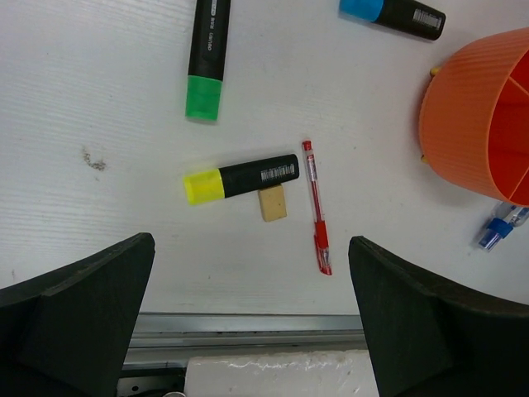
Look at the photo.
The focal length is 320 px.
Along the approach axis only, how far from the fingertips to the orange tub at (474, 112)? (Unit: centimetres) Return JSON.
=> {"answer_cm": 13.2}
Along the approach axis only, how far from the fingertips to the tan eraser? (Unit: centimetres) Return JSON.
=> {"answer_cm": 11.3}
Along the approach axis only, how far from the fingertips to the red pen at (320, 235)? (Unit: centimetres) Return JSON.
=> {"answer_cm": 10.5}
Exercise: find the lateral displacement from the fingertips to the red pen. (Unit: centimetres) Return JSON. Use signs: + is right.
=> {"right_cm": 6.5}
